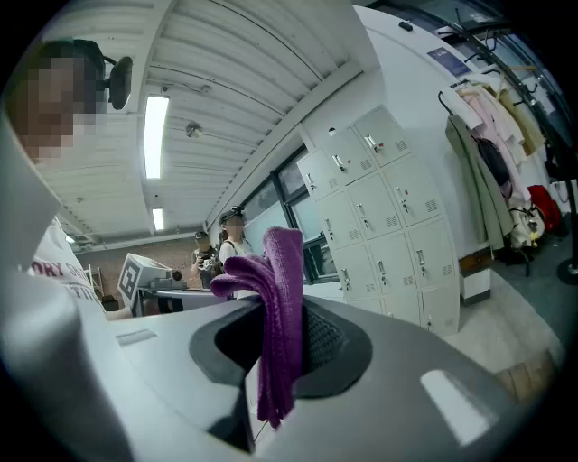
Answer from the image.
depth at the spot at <229, 174> (metres) ... 2.7
camera range to the spot at <303, 225> (metres) ... 2.3
viewer distance to the spot at <215, 221> (metres) ... 4.1
estimated depth of the spot at <218, 186> (metres) ... 2.9
the spot at <274, 326> to the spot at <229, 174> dist (metres) ... 3.1
the spot at <239, 140> distance from lens (metres) ... 1.9
